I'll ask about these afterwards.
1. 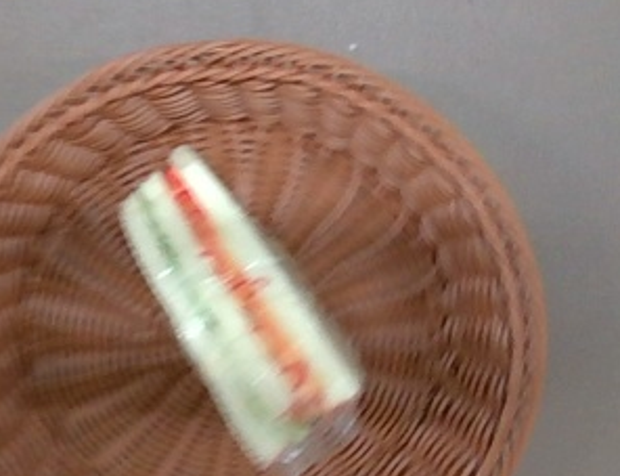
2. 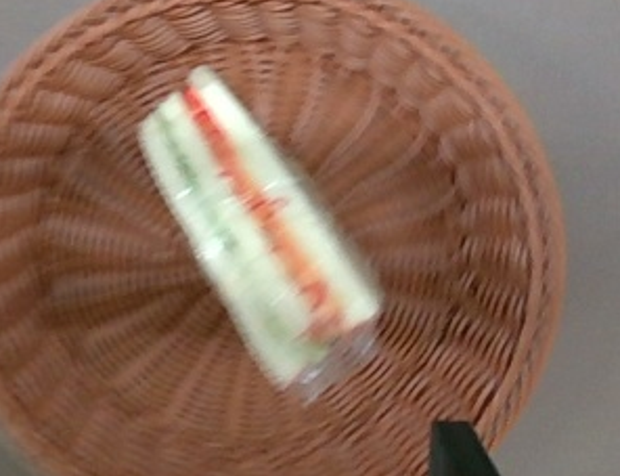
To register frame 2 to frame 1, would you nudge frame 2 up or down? Down
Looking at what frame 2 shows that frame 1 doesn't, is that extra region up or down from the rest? Down
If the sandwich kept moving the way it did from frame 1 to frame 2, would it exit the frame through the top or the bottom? The top
